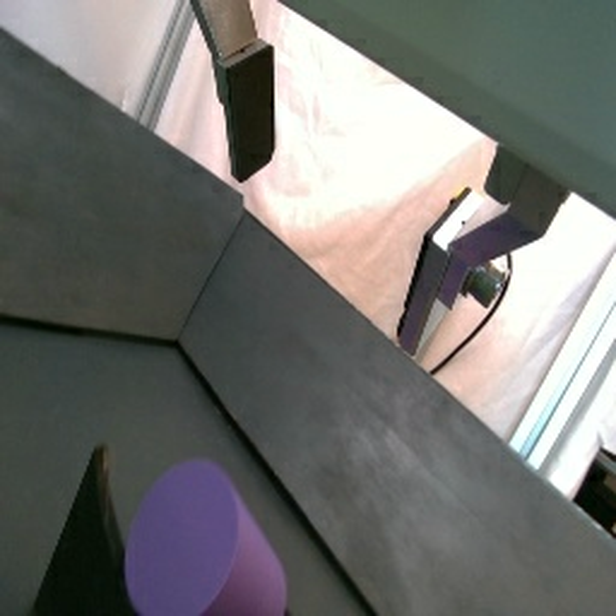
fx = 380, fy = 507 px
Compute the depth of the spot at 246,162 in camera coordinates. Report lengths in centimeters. 15.1 cm.
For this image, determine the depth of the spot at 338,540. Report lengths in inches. 13.9 in.
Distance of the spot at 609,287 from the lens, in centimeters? 44.4 cm.
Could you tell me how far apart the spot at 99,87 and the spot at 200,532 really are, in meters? 0.970 m.
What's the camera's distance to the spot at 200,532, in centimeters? 15.6 cm.
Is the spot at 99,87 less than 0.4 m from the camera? No.
